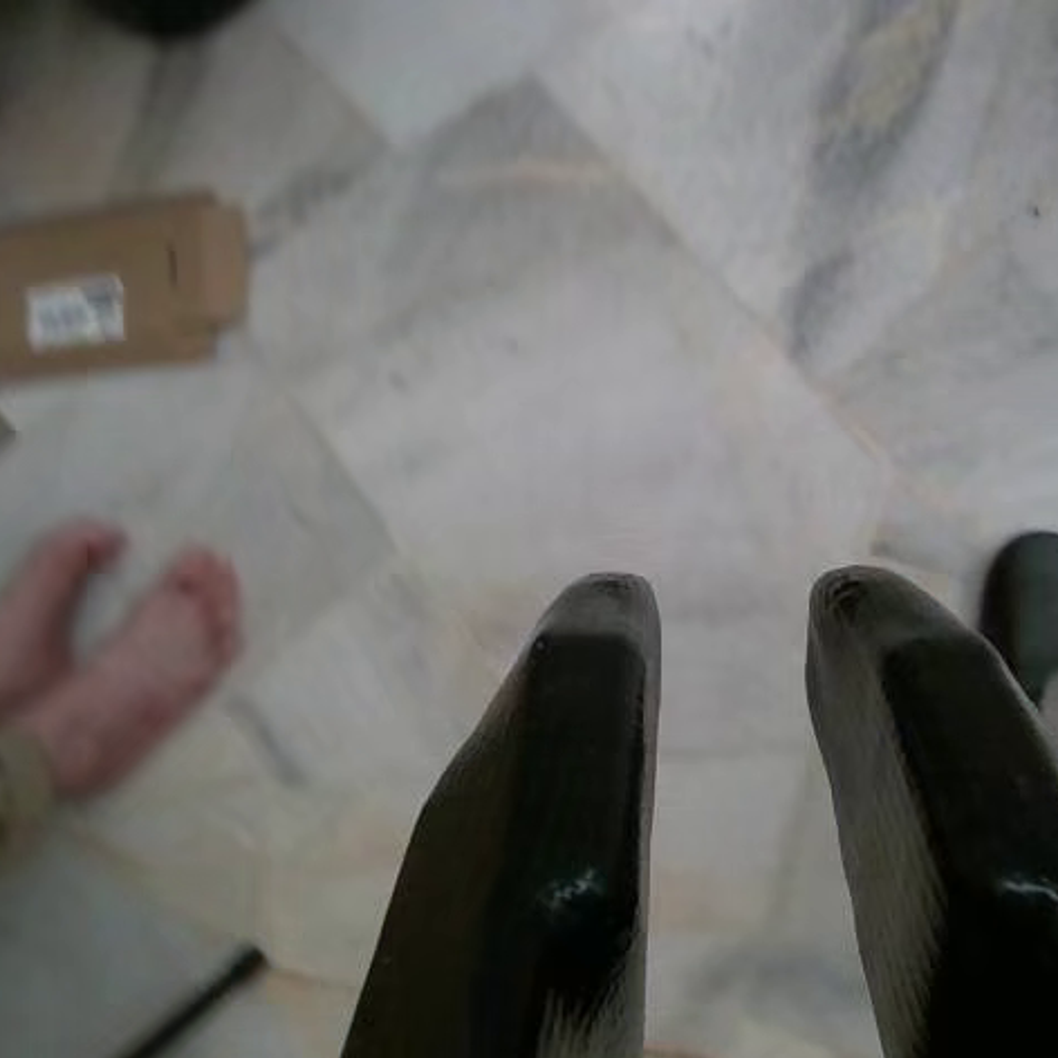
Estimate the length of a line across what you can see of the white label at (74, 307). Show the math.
Real size ≈ 6.1 cm
Edges: (72, 281), (79, 346)
Size in pixels = √((79 − 72)² + (346 − 281)²) = 65 px
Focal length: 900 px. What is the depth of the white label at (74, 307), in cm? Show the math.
Depth = focal length × real size / size in pixels = 900 × 6.1 / 65 = 84.5 cm
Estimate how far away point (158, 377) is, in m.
0.805
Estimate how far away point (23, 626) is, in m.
0.768
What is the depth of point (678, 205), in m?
0.686
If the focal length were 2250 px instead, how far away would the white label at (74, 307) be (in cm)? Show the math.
Depth = focal length × real size / size in pixels = 2250 × 6.1 / 65 = 211.2 cm
